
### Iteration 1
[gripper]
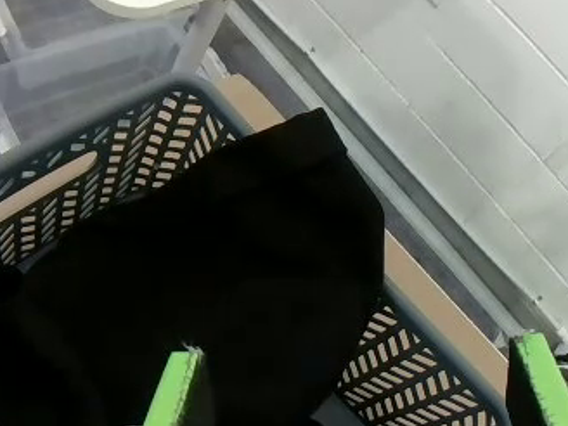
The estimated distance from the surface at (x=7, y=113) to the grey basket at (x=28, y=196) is 1.13 metres.

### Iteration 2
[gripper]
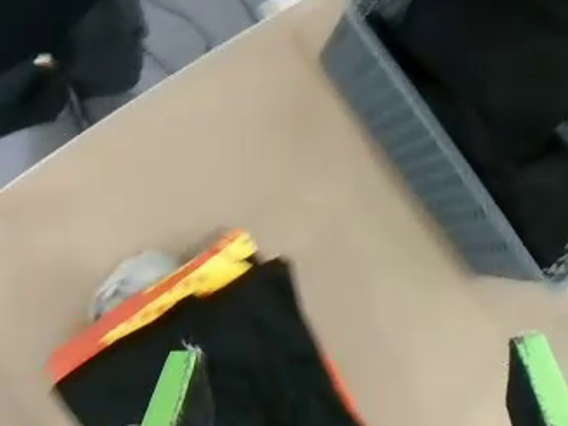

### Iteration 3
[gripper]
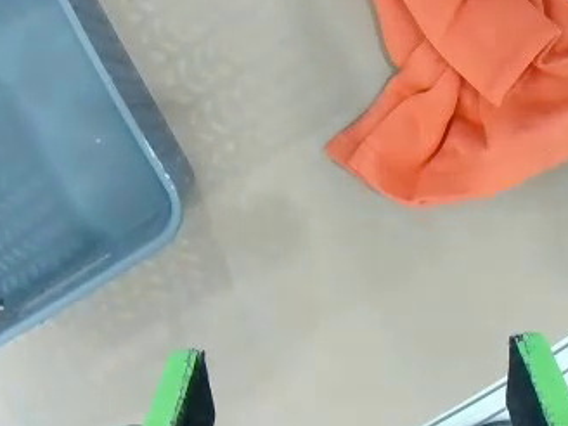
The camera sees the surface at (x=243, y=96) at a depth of 0.45 metres.

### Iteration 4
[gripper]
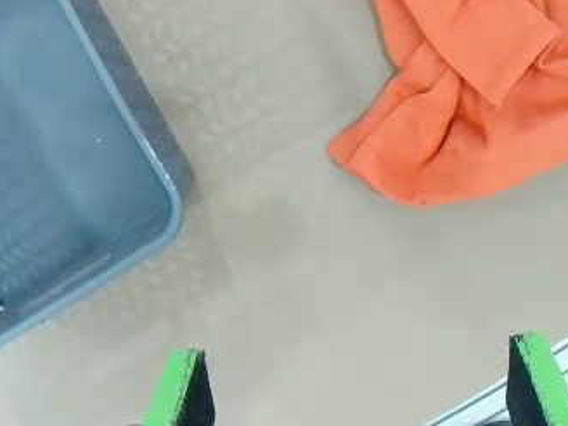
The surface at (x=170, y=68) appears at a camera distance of 0.45 metres.
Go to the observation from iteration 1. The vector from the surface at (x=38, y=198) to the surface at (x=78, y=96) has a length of 1.22 metres.
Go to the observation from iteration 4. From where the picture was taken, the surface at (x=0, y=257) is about 0.47 metres away.
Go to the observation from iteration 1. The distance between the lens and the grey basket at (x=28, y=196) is 0.34 metres.
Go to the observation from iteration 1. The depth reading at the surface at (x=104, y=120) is 0.34 metres.
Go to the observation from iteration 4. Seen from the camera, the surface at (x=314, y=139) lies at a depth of 0.46 metres.
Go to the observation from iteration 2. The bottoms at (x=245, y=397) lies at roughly 0.45 metres from the camera.
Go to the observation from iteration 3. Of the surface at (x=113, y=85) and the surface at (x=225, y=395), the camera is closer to the surface at (x=113, y=85).
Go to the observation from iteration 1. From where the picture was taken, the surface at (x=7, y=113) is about 1.34 metres away.
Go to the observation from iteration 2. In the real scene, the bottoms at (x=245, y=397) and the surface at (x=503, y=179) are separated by 0.26 metres, point to point.
